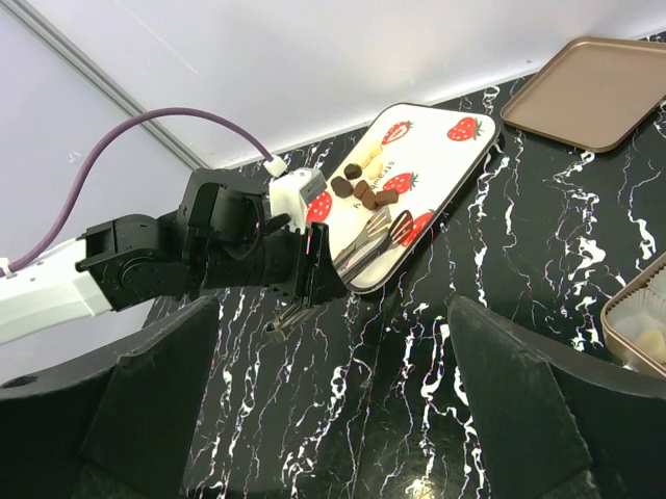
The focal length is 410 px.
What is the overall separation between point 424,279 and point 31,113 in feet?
2.704

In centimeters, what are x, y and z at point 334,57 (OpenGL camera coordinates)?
(-0.5, 36.5, -75.2)

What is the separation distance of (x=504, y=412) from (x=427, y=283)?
46.4cm

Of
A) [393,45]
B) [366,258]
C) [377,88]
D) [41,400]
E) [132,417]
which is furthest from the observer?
[377,88]

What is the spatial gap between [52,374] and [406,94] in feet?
2.639

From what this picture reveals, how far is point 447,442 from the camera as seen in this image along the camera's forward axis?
438 millimetres

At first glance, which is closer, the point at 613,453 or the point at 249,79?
the point at 613,453

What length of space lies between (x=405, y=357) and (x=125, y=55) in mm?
833

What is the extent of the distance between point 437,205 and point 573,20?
354mm

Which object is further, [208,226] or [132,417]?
[208,226]

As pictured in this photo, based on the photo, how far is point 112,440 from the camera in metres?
0.080

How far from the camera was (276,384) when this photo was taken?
604 millimetres

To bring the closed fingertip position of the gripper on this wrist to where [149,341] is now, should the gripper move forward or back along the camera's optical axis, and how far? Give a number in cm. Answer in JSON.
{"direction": "back", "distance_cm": 5.0}

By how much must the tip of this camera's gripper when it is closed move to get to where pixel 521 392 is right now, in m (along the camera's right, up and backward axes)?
(0.044, -0.012, 0.057)

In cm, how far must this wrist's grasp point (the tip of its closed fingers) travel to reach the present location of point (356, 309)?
45.5

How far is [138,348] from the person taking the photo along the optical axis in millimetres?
94

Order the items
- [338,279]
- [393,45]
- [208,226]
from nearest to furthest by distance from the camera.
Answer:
[208,226], [338,279], [393,45]

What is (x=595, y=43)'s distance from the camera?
0.617 m

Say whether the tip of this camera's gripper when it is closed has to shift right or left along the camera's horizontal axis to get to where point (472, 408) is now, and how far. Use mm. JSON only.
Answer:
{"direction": "right", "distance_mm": 44}

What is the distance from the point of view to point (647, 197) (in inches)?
18.16

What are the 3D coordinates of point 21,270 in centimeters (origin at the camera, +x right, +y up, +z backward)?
(-27.0, -1.4, -34.5)

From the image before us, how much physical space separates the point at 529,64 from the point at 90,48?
871 mm

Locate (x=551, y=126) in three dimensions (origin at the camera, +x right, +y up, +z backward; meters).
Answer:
(0.309, 0.185, -0.584)

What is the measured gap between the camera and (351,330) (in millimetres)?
584

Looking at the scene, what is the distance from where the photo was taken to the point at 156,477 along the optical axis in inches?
3.87

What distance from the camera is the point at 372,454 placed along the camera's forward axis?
0.473 metres
